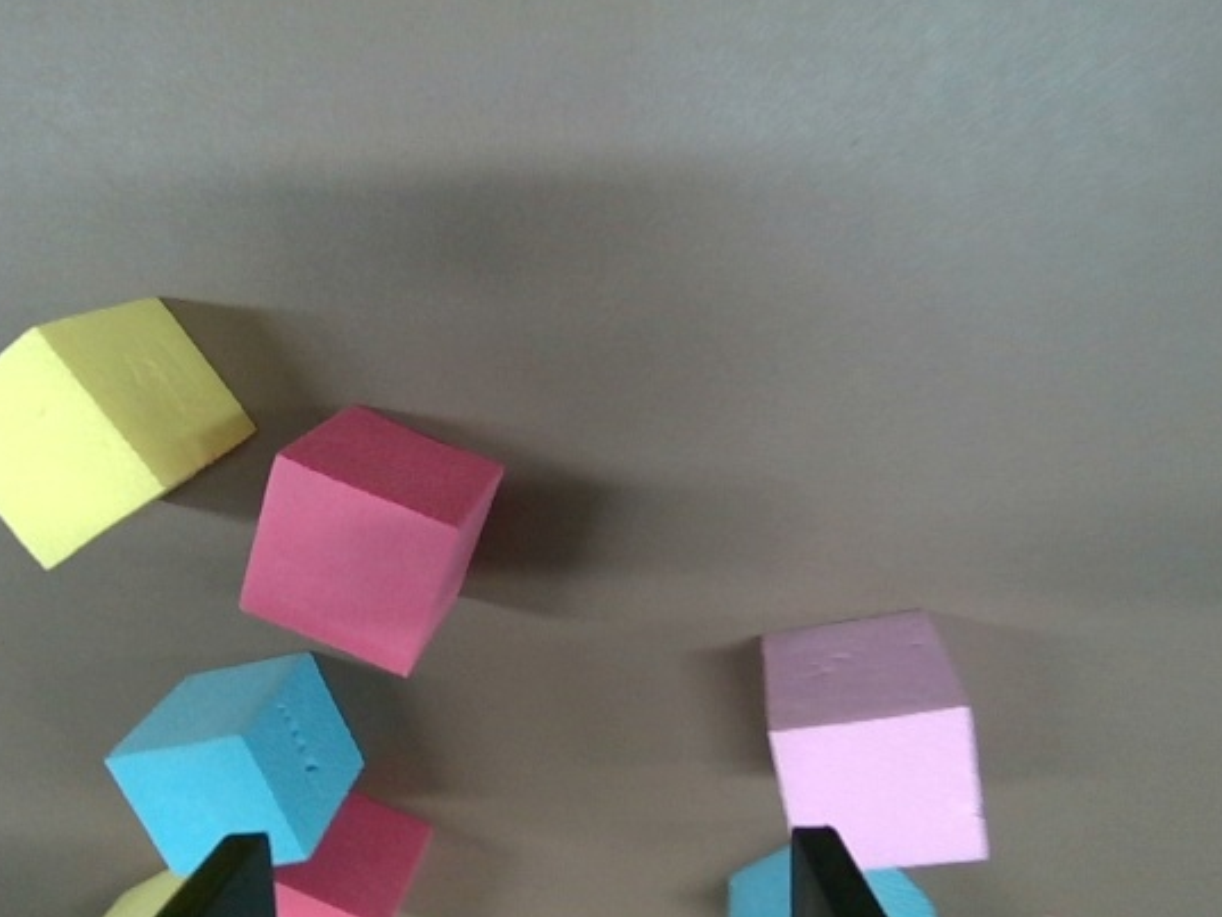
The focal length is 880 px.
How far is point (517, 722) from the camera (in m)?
0.364
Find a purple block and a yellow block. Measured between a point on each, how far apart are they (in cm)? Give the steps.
Purple block: pixel (872, 733), depth ≈ 27.3 cm
Yellow block: pixel (98, 412), depth ≈ 26.8 cm
Gap across the image ≈ 25.8 cm
Depth gap = 27.3 - 26.8 = 0.5 cm
Straight-line distance = sqrt(gap across the image^2 + depth gap^2) = sqrt(25.8^2 + 0.5^2) = 25.8 cm
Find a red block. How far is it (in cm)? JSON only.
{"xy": [342, 897], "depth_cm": 35.1}
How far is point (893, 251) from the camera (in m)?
0.271
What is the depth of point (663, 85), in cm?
26.2
